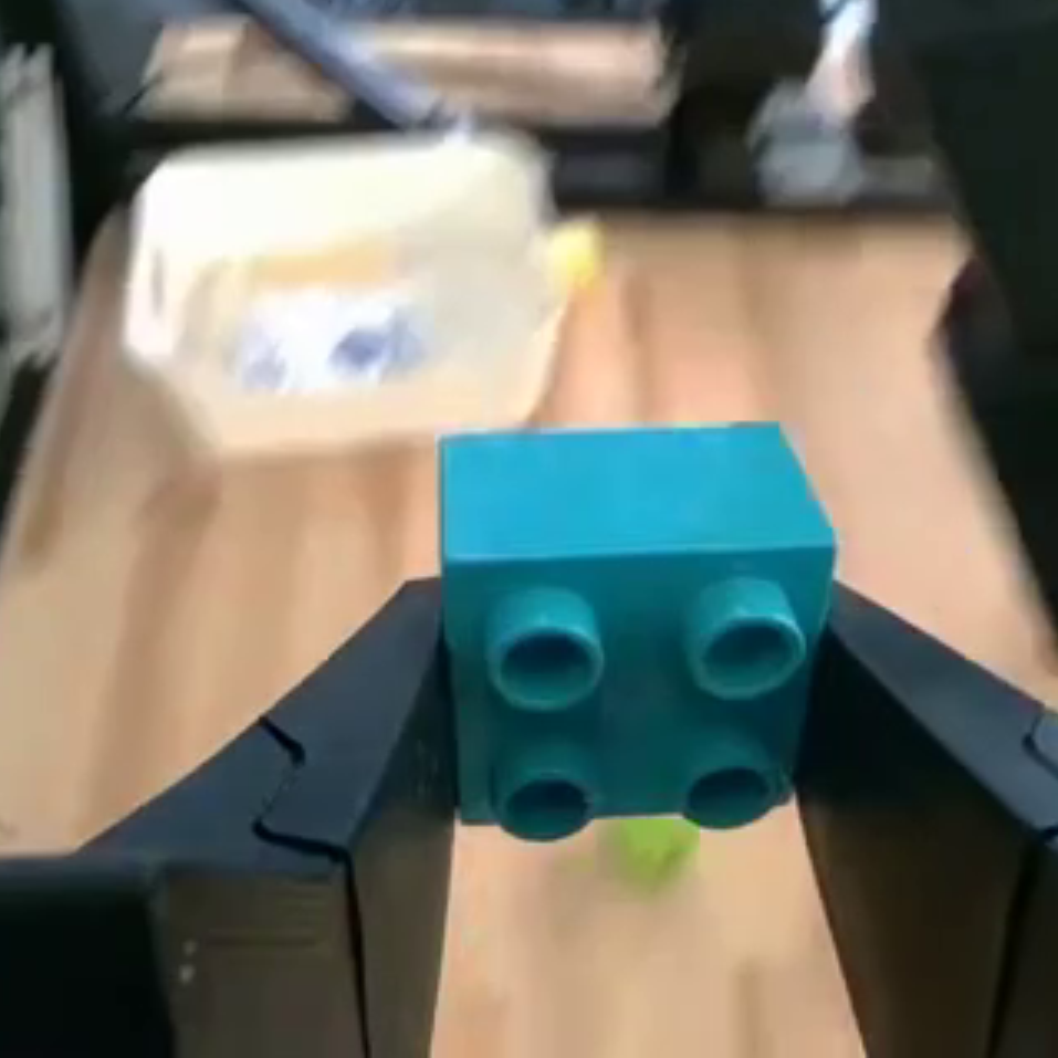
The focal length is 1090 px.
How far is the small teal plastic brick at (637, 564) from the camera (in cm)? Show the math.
Real span ≈ 3.5 cm
Endpoints: (635, 427), (642, 815)
Span in the image = √((642 - 635)² + (815 - 427)²) = 388 px
Depth = focal length · real span / span in the image = 1090 · 3.5 / 388 = 9.8 cm
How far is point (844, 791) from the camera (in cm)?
8.5
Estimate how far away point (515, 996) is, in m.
0.40
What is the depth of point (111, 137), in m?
0.61
